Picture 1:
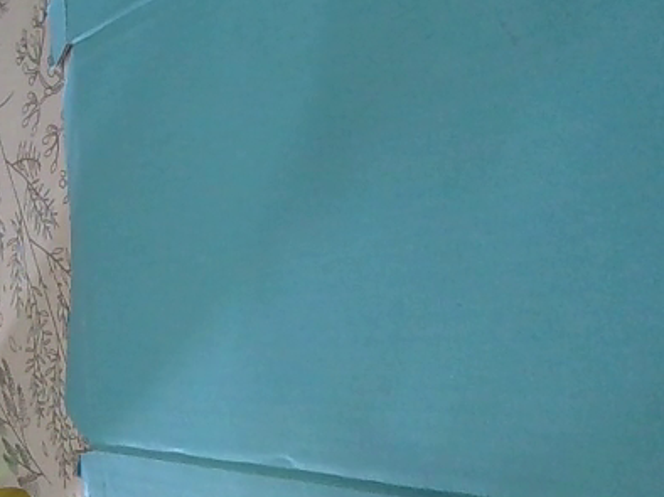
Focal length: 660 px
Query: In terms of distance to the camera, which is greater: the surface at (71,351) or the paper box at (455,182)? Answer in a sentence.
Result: Depth comparison of the surface at (71,351) and the paper box at (455,182): the farther is the surface at (71,351).
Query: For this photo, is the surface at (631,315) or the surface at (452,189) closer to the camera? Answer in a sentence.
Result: Between the surface at (631,315) and the surface at (452,189), the one that comes first in depth is the surface at (631,315).
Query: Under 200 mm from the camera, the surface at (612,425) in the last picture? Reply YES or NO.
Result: YES
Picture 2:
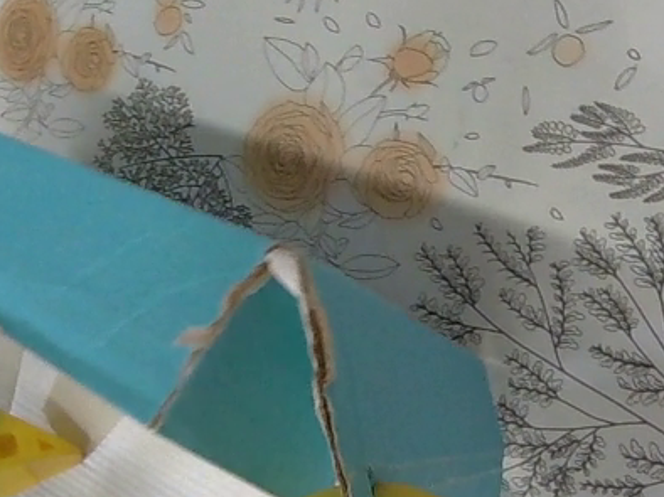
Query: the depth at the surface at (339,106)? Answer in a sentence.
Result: From the lens, the surface at (339,106) is about 227 mm away.
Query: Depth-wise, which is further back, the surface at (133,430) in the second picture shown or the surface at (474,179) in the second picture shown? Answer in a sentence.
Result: In terms of distance to the camera, between the surface at (133,430) in the second picture shown and the surface at (474,179) in the second picture shown the larger belongs to the surface at (133,430) in the second picture shown.
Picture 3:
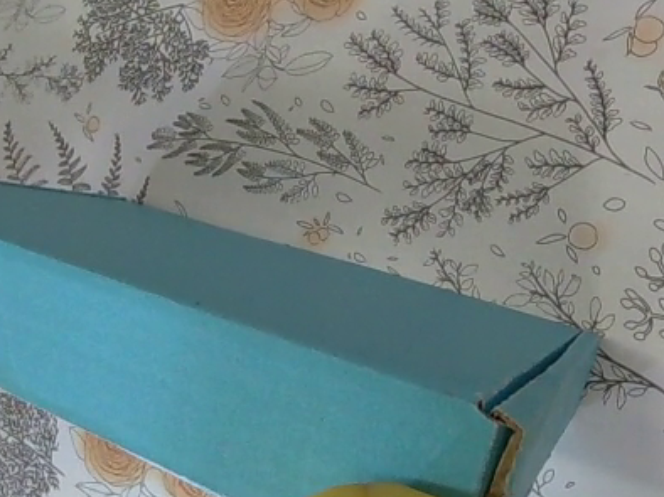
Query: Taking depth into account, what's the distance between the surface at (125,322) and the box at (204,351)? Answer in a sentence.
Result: The surface at (125,322) and the box at (204,351) are 17 mm apart.
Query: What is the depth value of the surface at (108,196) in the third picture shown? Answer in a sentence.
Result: Relative to the camera, the surface at (108,196) in the third picture shown sits at a depth of 293 mm.
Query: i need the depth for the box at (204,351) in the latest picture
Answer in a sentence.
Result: Relative to the camera, the box at (204,351) in the latest picture sits at a depth of 105 mm.
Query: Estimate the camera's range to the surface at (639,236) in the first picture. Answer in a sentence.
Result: The distance from the camera to the surface at (639,236) in the first picture is 99 mm.
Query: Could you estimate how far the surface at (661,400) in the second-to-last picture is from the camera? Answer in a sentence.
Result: From where the picture was taken, the surface at (661,400) in the second-to-last picture is about 182 mm away.
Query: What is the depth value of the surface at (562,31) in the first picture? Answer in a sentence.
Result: The camera is separated from the surface at (562,31) in the first picture by 108 mm.
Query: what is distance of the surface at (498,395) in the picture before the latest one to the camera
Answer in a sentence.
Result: Relative to the camera, the surface at (498,395) in the picture before the latest one sits at a depth of 203 mm.
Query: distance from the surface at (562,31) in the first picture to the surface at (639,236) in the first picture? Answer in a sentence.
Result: Measured in 3D, the distance from the surface at (562,31) in the first picture to the surface at (639,236) in the first picture is 37 mm.
